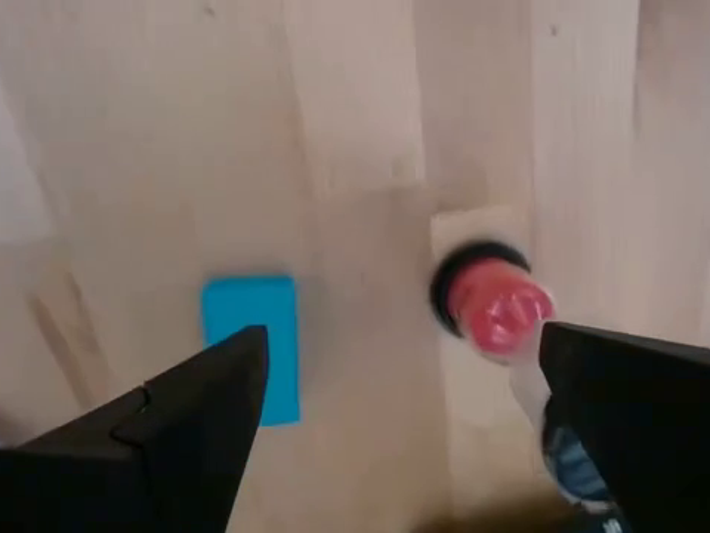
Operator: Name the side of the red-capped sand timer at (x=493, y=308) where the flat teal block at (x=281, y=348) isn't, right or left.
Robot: right
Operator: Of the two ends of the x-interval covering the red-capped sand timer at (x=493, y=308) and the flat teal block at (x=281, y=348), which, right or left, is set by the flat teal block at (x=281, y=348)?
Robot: left
